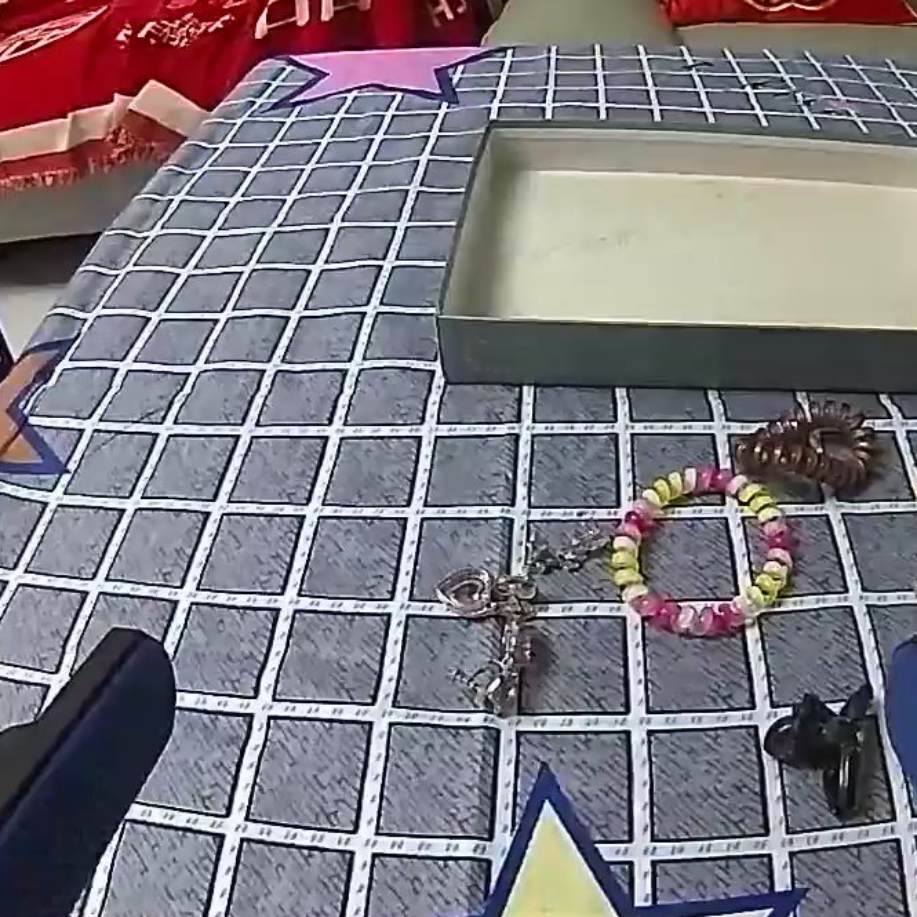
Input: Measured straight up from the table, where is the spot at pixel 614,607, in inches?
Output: 0.0 in.
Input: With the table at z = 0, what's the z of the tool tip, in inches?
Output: 4.9 in.
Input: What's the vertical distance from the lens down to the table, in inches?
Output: 9.3 in.
